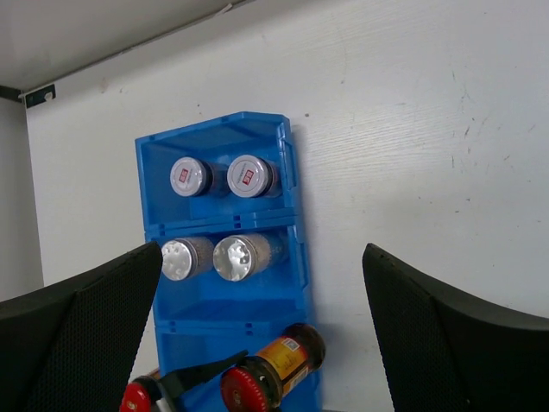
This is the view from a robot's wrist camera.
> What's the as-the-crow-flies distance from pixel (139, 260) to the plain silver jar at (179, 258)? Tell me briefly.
Somewhere around 34.9 cm.
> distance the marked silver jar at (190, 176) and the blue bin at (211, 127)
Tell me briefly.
Around 8.3 cm.
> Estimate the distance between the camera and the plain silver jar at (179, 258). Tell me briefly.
Around 46.2 cm.
